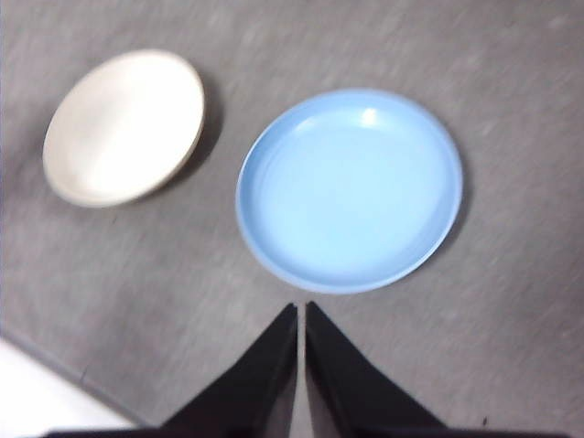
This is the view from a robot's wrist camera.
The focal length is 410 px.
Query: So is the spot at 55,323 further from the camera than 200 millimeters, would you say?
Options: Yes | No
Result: Yes
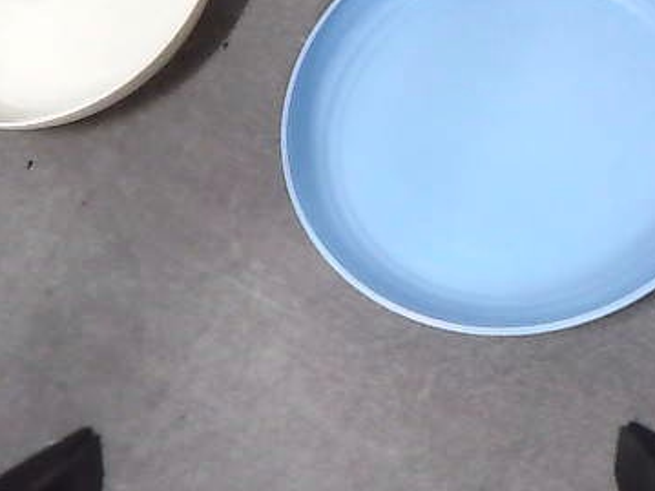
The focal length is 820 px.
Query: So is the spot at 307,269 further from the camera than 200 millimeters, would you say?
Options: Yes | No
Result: Yes
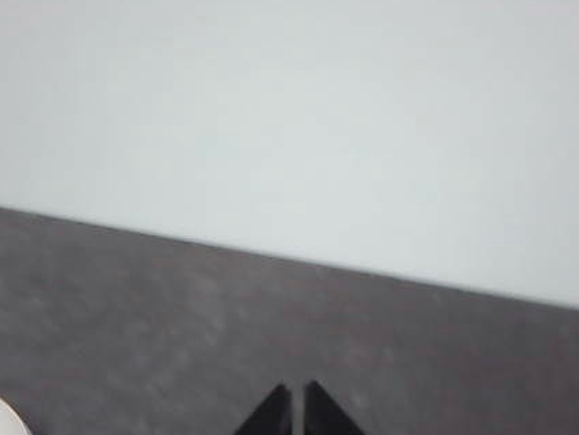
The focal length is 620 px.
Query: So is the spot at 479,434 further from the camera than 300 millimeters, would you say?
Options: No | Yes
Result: Yes
